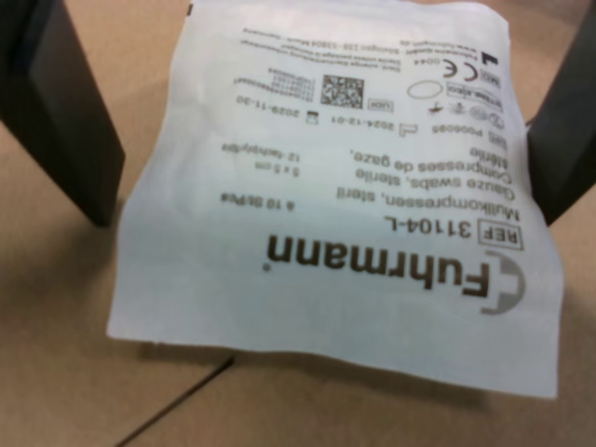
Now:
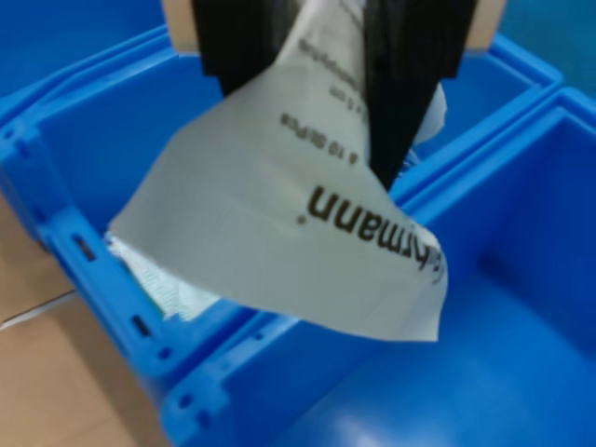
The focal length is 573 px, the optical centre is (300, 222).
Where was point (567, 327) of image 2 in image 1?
out of view
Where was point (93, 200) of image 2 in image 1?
out of view
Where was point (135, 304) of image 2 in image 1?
out of view
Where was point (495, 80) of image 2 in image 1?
out of view
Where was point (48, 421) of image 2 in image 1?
out of view
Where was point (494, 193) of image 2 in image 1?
out of view
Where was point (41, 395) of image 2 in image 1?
out of view
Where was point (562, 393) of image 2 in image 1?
out of view
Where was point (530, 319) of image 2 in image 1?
out of view
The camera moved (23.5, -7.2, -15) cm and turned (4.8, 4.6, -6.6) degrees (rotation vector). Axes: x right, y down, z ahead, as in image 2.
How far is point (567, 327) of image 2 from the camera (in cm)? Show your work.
In image 1: out of view, so can't triangulate
Estimated depth ≈ 32.9 cm
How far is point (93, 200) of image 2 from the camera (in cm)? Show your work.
In image 1: out of view, so can't triangulate
Estimated depth ≈ 31.7 cm
